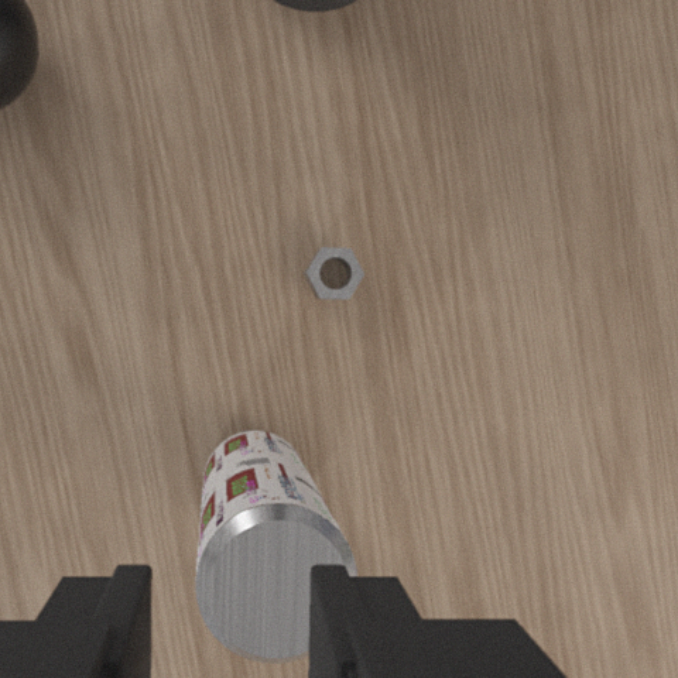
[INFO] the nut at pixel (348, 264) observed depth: 12.8 inches.
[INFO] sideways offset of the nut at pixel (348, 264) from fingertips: 2.3 inches right.
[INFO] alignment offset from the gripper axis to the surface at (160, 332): 1.5 inches left and 1.7 inches up.
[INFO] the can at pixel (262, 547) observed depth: 8.0 inches.
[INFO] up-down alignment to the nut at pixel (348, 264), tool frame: 3.1 inches up.
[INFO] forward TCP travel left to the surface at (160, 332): 8.8 inches.
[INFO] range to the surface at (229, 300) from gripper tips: 9.1 inches.
